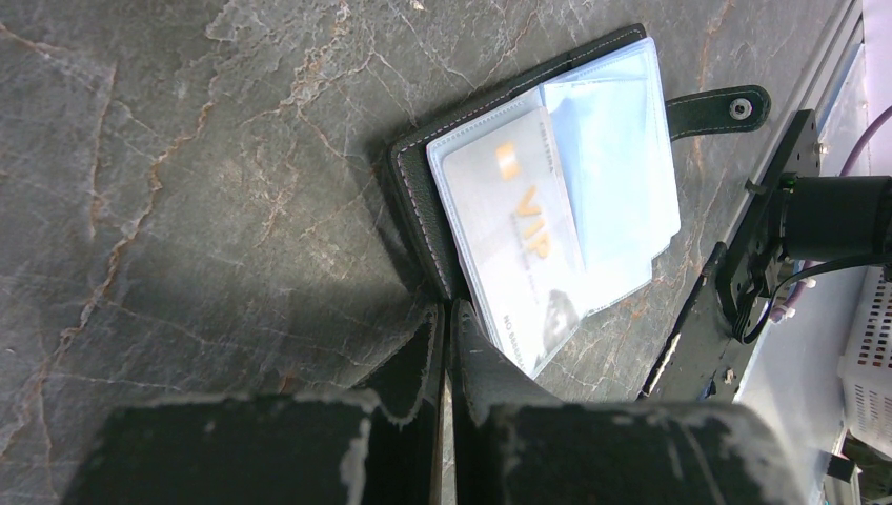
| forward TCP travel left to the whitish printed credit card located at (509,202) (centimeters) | 3.4 |
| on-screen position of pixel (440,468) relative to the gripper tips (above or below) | below |
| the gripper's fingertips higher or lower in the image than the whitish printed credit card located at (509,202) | lower |
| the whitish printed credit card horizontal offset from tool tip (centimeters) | right 2.2 |
